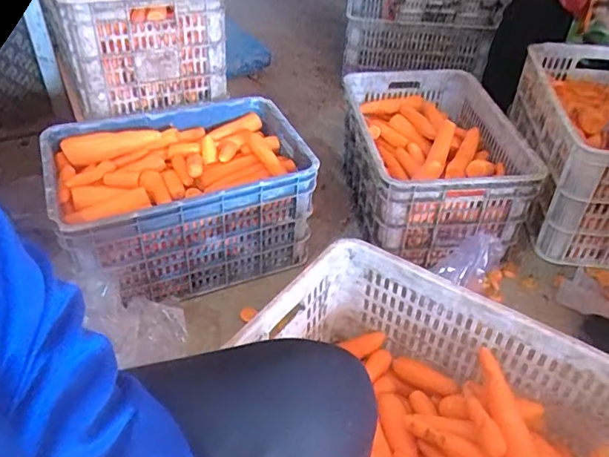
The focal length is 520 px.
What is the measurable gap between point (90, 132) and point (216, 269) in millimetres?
426

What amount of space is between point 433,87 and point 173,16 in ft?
2.456

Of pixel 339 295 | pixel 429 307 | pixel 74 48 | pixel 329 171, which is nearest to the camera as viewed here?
pixel 429 307

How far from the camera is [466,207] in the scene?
1124mm

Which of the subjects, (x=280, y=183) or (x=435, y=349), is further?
(x=280, y=183)

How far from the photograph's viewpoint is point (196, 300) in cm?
113.0

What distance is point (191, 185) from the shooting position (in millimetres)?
1122

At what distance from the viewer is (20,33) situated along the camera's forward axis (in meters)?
1.576

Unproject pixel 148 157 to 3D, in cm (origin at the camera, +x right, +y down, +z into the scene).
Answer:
(-35.0, -15.9, 116.0)

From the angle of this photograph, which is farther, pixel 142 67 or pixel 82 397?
pixel 142 67

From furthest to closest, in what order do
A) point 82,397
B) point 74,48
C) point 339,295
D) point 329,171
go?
point 329,171, point 74,48, point 339,295, point 82,397

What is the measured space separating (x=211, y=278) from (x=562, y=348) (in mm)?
705

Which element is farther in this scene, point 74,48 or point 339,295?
point 74,48

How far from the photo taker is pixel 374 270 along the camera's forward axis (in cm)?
88.9

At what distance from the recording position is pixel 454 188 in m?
1.081

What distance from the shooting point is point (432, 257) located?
120.9 cm

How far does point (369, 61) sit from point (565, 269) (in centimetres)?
105.4

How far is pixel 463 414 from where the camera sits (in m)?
0.778

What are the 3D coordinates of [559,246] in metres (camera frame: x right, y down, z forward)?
(0.610, 0.043, 1.236)

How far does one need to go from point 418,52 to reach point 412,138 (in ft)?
1.942

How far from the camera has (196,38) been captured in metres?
1.202

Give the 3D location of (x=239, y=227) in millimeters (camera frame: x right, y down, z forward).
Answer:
(-136, -2, 1093)

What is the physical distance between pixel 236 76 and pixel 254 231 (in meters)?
1.054
